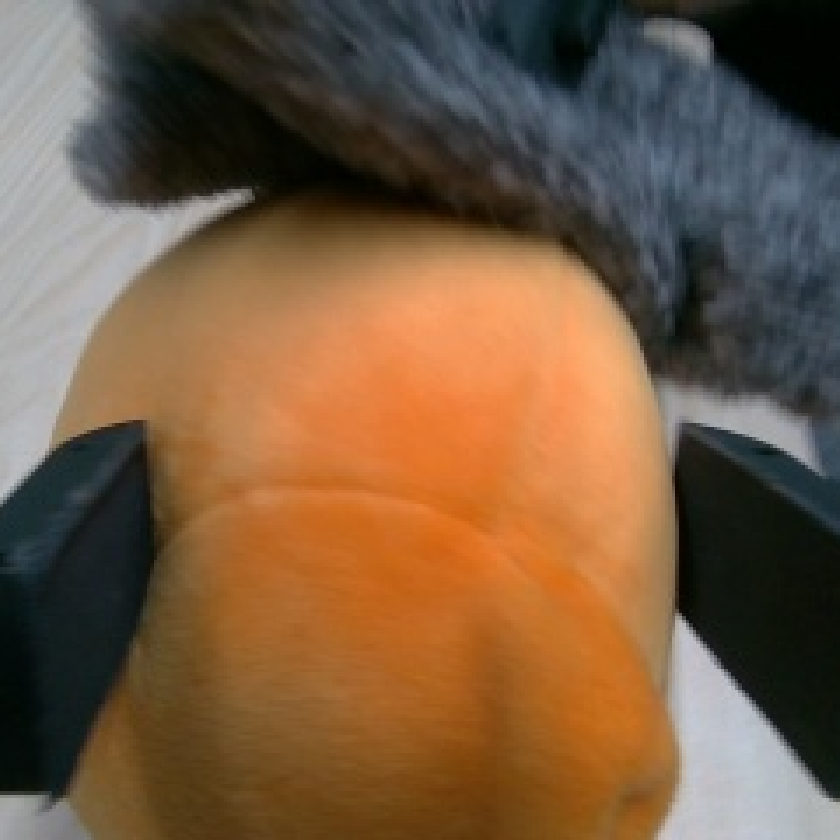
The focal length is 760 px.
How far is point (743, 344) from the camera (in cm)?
12.1
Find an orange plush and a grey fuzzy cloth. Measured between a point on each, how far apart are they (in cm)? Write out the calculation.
Orange plush: pixel (372, 358), depth ≈ 8.3 cm
Grey fuzzy cloth: pixel (799, 274), depth ≈ 11.7 cm
Offset in the image plane ≈ 6.9 cm
Depth offset = 11.7 - 8.3 = 3.4 cm
Distance = √(offset in the image plane² + depth offset²) = √(6.9² + 3.4²) = 7.7 cm
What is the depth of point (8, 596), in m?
0.062
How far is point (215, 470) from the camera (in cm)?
8.5
